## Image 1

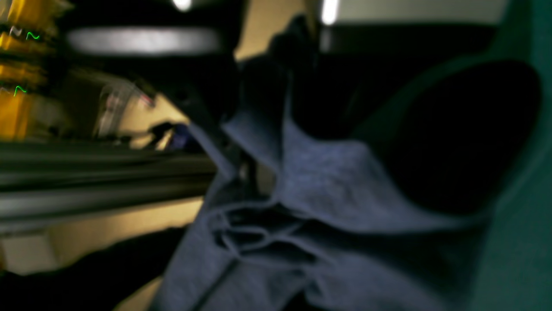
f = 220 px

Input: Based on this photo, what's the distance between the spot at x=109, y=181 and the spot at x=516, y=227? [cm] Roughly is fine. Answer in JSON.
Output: {"estimate_cm": 33}
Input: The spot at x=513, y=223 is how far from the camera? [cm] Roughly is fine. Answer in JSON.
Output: {"estimate_cm": 12}
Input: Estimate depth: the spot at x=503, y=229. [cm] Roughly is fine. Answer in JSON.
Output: {"estimate_cm": 12}
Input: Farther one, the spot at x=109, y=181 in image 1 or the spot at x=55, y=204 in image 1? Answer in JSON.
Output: {"estimate": "spot at x=109, y=181 in image 1"}
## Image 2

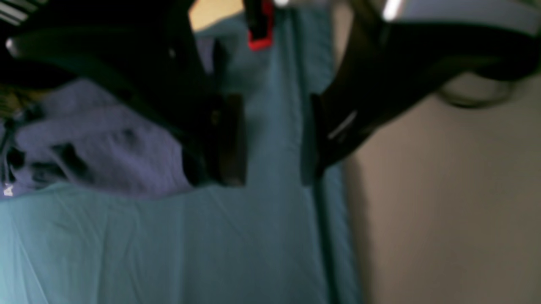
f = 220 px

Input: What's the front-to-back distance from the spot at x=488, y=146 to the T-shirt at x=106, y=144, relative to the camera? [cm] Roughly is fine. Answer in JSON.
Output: {"estimate_cm": 16}
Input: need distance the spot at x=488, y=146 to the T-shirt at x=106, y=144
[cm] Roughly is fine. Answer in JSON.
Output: {"estimate_cm": 41}
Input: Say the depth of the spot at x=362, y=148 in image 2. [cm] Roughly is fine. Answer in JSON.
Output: {"estimate_cm": 19}
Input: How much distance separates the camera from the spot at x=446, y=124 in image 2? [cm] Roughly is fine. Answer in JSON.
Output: {"estimate_cm": 17}
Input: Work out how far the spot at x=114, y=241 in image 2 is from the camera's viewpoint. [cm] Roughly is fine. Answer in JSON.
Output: {"estimate_cm": 28}
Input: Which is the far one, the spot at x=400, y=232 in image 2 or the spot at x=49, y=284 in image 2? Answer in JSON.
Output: {"estimate": "spot at x=49, y=284 in image 2"}
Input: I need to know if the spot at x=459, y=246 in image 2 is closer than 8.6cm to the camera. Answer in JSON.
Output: {"estimate": false}
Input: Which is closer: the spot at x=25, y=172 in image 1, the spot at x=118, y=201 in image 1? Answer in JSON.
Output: {"estimate": "spot at x=25, y=172 in image 1"}
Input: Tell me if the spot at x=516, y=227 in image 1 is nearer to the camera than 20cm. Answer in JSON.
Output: {"estimate": true}
